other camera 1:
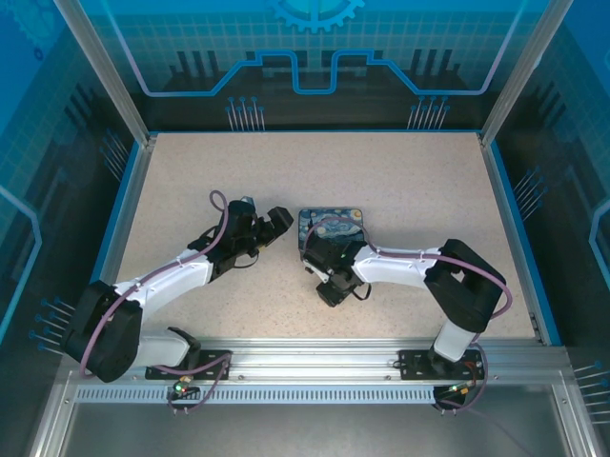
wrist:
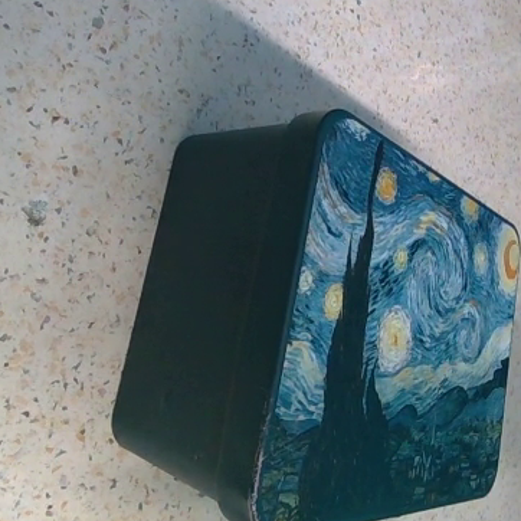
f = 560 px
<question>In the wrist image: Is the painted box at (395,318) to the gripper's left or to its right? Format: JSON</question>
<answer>{"value": "right"}</answer>
